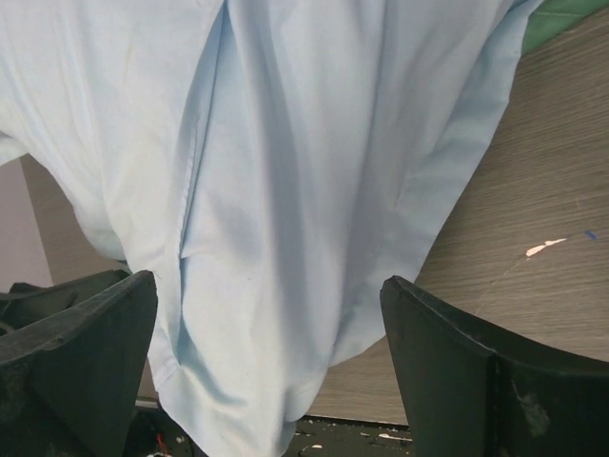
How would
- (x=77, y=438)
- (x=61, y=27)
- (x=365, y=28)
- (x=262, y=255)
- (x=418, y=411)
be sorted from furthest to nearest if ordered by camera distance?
(x=61, y=27) → (x=262, y=255) → (x=365, y=28) → (x=418, y=411) → (x=77, y=438)

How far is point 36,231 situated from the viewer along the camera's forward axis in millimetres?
780

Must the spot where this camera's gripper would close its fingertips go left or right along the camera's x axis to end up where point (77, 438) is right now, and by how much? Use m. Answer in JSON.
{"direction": "left", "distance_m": 0.036}

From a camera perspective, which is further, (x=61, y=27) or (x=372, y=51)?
(x=61, y=27)

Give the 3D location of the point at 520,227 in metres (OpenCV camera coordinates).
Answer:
(0.161, -0.001, 0.320)

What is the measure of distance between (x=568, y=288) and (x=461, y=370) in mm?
272

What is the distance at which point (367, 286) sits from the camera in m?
0.283

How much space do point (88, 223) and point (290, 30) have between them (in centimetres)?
27.1

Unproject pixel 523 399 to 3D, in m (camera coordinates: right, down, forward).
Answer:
(0.035, 0.027, 0.067)

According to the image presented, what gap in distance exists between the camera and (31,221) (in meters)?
0.784

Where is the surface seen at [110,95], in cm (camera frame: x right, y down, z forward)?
(-12.3, -8.4, 25.2)

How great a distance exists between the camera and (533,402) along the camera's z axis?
65 mm

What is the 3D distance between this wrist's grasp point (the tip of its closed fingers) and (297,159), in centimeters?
9.7

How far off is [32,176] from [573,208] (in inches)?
33.29

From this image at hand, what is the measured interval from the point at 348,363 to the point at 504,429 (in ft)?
1.202

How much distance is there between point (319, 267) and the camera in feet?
0.793

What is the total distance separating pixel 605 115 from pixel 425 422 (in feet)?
0.887

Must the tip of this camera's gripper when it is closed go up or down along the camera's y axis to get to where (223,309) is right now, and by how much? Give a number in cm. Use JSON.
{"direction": "down", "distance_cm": 3.2}

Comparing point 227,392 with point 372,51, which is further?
point 227,392

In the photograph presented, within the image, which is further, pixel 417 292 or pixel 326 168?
pixel 326 168

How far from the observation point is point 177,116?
22.5cm

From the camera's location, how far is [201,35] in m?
0.213

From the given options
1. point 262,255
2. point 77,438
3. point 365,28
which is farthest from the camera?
point 262,255

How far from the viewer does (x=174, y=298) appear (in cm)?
26.6

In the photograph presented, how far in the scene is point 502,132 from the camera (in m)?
0.316

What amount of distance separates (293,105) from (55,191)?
662mm

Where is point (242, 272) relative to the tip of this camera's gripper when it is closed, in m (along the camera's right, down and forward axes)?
(-0.024, 0.006, 0.094)
